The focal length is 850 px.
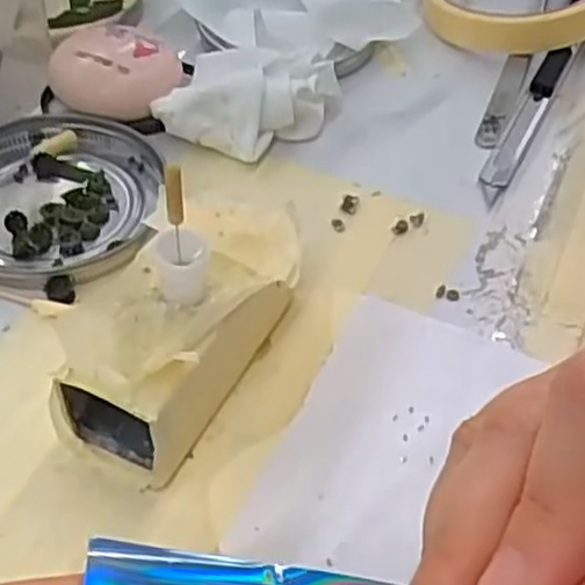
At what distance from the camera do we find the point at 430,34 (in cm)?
37.1

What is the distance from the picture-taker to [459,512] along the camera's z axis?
15.7 centimetres

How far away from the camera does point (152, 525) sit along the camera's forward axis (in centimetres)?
22.1

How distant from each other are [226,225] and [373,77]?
0.144 meters

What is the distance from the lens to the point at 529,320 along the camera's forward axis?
0.893 feet

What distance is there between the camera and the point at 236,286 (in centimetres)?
23.3

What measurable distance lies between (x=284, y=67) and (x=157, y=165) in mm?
61

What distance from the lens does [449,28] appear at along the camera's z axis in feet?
1.218

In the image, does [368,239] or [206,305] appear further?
[368,239]

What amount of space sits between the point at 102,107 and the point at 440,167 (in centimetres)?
12.9

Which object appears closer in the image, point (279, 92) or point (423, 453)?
point (423, 453)

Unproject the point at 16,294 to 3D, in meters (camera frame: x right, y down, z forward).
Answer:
(-0.086, 0.001, 0.271)

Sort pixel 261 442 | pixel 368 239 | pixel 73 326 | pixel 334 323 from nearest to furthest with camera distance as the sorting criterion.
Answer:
pixel 73 326 < pixel 261 442 < pixel 334 323 < pixel 368 239

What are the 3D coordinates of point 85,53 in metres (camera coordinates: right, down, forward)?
(-0.077, -0.088, 0.323)

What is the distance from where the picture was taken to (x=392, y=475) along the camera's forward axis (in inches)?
9.13

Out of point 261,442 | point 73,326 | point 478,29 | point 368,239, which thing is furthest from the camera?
point 478,29

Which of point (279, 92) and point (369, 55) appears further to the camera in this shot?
point (369, 55)

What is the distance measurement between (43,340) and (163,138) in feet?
0.323

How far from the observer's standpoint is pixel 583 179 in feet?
1.046

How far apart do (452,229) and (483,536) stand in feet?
0.536

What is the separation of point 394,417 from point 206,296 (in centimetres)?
6.5

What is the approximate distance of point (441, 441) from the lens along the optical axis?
23.8 centimetres

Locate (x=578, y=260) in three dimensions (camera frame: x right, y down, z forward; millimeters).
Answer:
(99, -11, 291)
